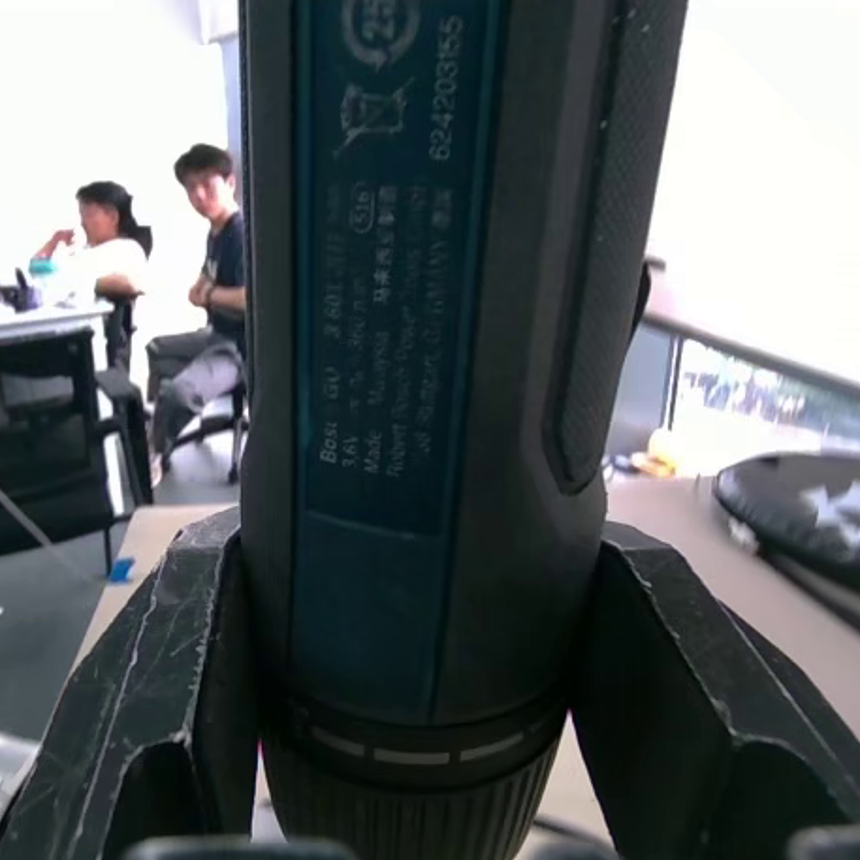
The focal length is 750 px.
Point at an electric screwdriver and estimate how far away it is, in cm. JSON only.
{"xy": [452, 155], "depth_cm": 5.6}
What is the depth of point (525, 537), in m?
0.066
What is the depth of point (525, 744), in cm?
7.8
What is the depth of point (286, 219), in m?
0.060
